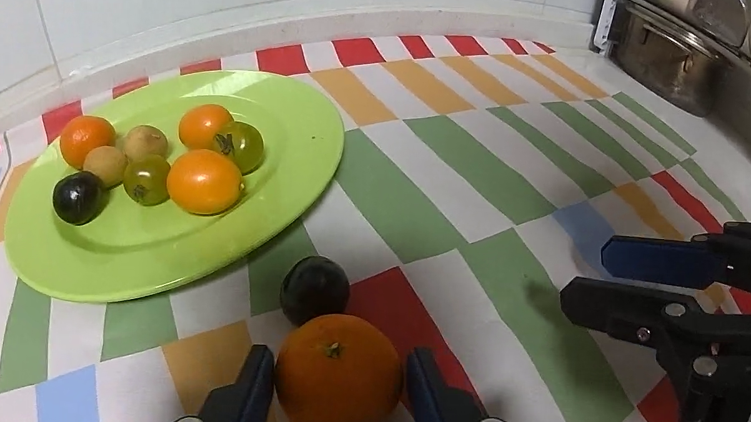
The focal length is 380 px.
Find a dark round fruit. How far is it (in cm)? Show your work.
Location: (315, 289)
Edges: (279, 299), (347, 278)
Size in the image = √((347 − 279)² + (299 − 278)²) = 71 px
True size ≈ 2.6 cm
Depth = focal length × true size / size in the image = 380 × 2.6 / 71 = 13.9 cm
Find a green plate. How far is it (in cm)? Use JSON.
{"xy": [282, 216], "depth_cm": 16.4}
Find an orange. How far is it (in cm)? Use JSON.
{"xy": [338, 375], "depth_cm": 10.3}
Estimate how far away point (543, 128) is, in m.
0.256
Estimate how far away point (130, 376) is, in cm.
13.2
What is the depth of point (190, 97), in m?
0.257
